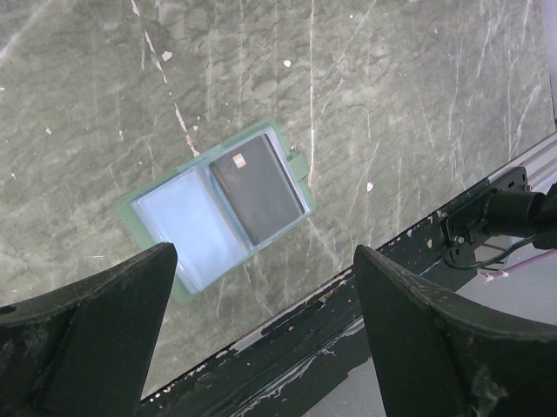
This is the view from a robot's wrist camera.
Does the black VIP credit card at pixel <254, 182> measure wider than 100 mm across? No.
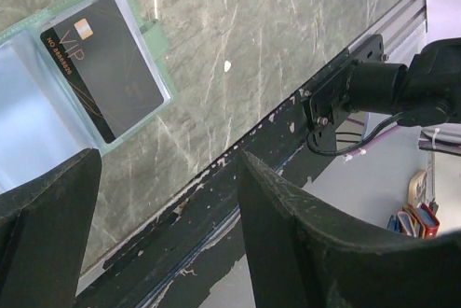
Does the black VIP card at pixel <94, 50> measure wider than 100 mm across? No.
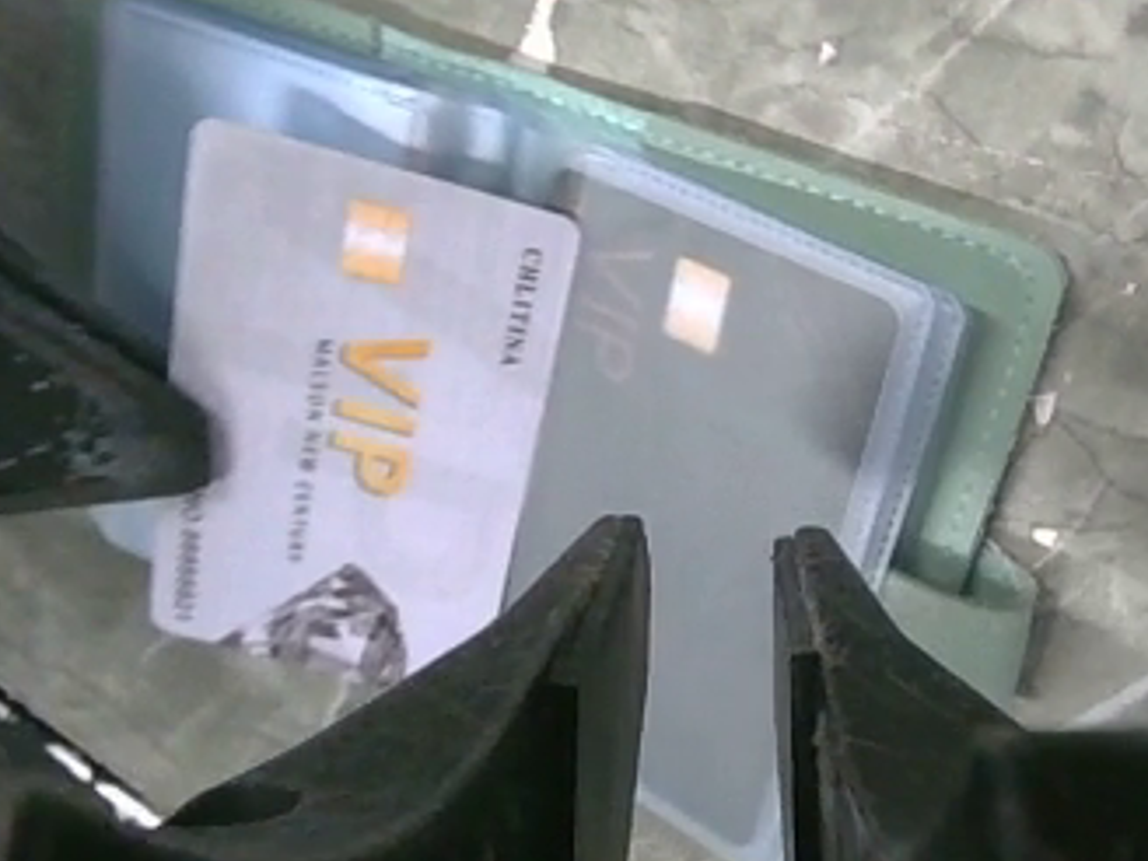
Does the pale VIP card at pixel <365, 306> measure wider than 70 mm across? No.
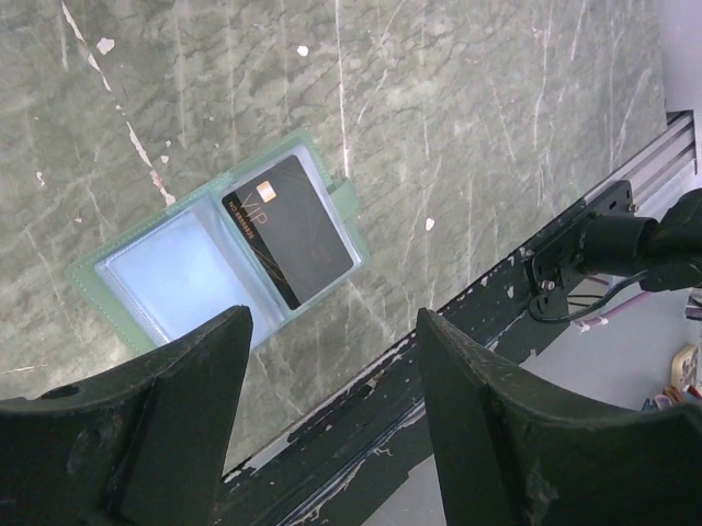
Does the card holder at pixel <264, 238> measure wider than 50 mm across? Yes.
